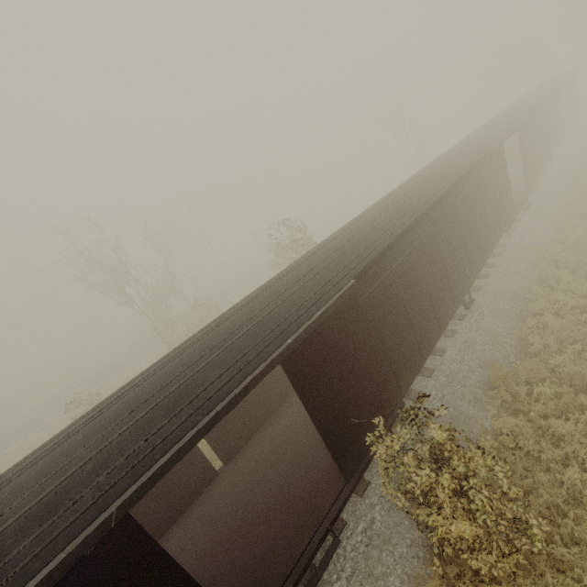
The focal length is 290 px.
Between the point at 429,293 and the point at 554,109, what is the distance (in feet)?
77.4

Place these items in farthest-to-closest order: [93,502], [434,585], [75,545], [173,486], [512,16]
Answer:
[512,16] → [173,486] → [434,585] → [93,502] → [75,545]

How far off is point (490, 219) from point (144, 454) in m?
14.0

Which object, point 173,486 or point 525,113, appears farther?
point 525,113

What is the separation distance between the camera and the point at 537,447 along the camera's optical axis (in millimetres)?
6562

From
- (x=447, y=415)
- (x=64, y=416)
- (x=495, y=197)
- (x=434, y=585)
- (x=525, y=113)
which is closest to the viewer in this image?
(x=434, y=585)

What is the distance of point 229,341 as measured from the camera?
5.64 meters

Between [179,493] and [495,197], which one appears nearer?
[179,493]

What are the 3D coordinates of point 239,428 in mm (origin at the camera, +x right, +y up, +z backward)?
(-1524, -3842, -8336)

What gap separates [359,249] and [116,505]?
6.60 metres

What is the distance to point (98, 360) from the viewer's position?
30984mm

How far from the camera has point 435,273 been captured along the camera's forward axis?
8.88m

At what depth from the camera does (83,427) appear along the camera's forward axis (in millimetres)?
4988

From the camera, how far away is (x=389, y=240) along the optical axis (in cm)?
741

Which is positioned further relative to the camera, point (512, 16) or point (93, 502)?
point (512, 16)

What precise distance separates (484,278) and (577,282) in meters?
2.91

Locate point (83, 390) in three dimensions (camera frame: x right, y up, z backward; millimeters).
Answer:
(-17179, -7897, -23953)

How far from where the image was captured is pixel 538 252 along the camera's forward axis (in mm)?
12633

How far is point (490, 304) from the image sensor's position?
11336mm

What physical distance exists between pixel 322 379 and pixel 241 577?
155 inches

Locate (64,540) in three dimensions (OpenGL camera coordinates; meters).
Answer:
(-2.51, -2.71, -3.21)
